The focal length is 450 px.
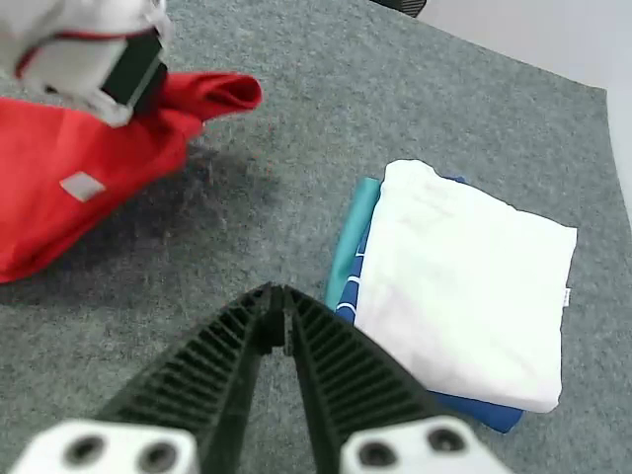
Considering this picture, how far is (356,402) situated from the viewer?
0.089 metres

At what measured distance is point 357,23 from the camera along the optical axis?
0.489 m

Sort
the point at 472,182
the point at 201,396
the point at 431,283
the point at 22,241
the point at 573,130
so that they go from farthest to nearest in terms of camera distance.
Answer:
the point at 573,130, the point at 472,182, the point at 431,283, the point at 22,241, the point at 201,396

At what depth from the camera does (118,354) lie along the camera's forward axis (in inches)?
11.41

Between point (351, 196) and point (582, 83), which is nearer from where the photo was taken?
point (351, 196)

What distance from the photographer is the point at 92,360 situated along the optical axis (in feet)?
0.930

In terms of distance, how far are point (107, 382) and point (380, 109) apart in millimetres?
339

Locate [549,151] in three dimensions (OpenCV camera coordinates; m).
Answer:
(0.273, -0.091, 0.514)

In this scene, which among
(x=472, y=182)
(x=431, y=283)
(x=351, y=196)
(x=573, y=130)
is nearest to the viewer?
(x=431, y=283)

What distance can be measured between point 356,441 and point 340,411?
0.042 ft

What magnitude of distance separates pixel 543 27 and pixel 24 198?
2.557 ft

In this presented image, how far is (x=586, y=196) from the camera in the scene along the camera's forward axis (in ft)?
1.661

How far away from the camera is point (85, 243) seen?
0.308 m

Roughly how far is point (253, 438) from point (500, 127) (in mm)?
409

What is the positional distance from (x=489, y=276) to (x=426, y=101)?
0.219 m

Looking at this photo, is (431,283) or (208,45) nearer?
(431,283)

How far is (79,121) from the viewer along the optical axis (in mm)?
304

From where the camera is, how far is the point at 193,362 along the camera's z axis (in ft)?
0.323

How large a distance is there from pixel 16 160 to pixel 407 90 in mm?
360

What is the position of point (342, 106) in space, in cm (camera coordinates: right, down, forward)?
(3.1, -12.2, 43.5)

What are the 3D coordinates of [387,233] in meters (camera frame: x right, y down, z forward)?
(0.060, 0.002, 0.347)

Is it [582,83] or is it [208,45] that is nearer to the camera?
[208,45]

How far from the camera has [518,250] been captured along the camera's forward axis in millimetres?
350
